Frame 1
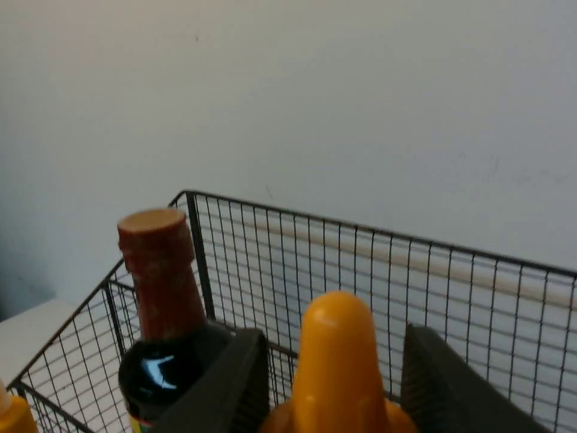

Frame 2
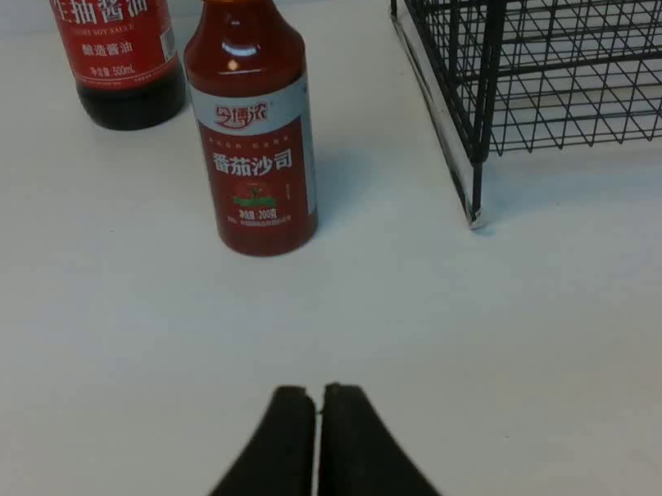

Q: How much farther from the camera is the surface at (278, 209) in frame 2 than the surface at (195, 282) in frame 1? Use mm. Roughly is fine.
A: 73 mm
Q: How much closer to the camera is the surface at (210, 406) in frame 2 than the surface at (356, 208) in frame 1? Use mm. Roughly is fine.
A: 121 mm
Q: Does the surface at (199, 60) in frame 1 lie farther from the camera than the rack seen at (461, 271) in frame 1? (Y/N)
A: Y
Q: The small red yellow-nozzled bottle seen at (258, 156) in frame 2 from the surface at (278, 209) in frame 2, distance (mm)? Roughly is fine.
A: 32 mm
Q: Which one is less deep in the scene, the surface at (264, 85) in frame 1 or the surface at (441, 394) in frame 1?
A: the surface at (441, 394) in frame 1
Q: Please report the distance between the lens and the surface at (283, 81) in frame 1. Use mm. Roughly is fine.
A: 416 mm
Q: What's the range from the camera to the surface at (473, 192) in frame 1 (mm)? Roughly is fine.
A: 348 mm
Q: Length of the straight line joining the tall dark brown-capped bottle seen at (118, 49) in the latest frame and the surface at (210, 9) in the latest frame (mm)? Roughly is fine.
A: 148 mm
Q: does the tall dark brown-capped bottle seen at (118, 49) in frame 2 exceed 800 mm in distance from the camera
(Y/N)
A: N
